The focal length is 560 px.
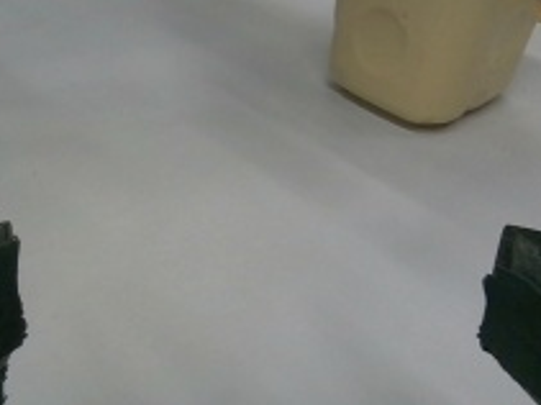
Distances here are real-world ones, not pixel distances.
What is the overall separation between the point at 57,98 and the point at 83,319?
0.167m

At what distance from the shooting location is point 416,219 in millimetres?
254

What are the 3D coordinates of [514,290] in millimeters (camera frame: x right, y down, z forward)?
(37, 14, 92)

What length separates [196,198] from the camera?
256 mm

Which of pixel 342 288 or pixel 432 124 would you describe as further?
pixel 432 124

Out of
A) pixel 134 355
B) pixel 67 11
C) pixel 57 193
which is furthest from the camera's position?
pixel 67 11

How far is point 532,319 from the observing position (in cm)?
8.8

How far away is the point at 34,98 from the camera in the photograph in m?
0.316

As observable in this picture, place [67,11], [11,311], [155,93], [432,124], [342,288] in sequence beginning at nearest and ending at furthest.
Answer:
[11,311]
[342,288]
[432,124]
[155,93]
[67,11]

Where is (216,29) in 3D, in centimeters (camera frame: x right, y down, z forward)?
(-3.9, -12.1, 39.4)

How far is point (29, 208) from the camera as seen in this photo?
0.244 m

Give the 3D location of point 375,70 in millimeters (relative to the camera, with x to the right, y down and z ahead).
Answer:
(53, -68, 299)

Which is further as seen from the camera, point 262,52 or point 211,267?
point 262,52

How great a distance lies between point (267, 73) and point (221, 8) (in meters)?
0.104

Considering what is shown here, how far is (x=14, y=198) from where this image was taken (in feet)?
0.818

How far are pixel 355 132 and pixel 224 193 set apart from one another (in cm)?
8.6

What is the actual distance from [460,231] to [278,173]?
0.085m

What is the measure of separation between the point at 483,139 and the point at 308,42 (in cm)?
13.8

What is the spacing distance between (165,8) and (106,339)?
11.81 inches

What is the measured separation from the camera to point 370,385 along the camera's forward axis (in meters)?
0.189

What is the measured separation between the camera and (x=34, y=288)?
0.688 ft

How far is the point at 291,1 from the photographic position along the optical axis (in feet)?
1.435

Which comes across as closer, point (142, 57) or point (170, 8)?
point (142, 57)
